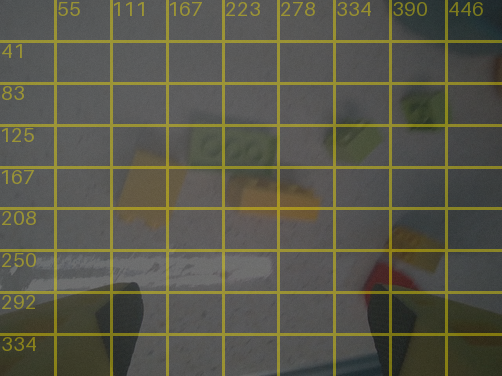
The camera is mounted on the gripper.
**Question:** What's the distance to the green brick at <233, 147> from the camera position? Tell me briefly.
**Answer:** Its depth is about 21.5 cm.

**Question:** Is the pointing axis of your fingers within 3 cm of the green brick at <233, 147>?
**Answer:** Yes.

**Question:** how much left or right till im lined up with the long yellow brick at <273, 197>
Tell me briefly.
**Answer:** Approximately 1.2 cm right.

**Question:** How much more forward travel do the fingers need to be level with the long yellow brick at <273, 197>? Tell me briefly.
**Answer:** 11.7 cm more.

